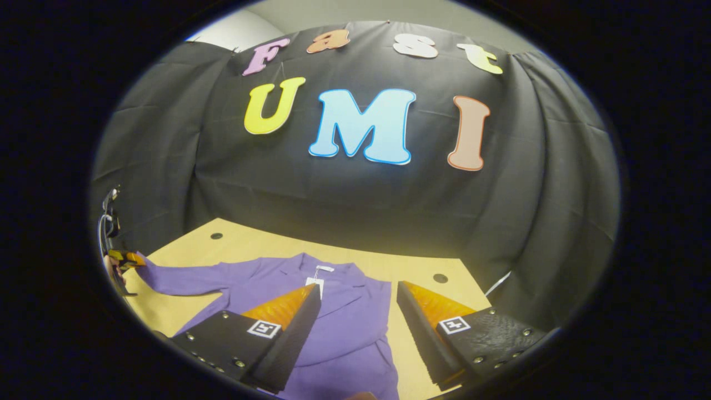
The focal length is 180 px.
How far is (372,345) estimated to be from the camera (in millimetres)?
262

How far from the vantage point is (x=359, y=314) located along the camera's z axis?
351 mm

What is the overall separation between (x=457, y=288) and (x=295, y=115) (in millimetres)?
836

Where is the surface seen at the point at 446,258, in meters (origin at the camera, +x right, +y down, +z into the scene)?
(0.361, 0.174, 0.612)

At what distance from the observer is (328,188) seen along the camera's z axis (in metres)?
0.601

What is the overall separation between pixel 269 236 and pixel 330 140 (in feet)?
1.419

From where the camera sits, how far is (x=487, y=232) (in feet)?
1.774

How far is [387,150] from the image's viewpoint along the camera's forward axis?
1.721 feet

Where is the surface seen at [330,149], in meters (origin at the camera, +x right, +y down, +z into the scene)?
(-0.067, -0.253, 0.558)

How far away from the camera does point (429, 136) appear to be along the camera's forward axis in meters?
0.484

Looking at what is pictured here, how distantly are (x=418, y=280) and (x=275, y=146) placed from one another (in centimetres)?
70.4

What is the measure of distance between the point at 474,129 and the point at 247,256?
84.7 centimetres

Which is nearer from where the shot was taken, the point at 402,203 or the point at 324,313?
the point at 324,313

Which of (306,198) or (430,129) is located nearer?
(430,129)

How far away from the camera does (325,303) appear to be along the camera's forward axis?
378 millimetres

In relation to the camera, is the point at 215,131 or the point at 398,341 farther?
the point at 215,131

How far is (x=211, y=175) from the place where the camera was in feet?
2.258
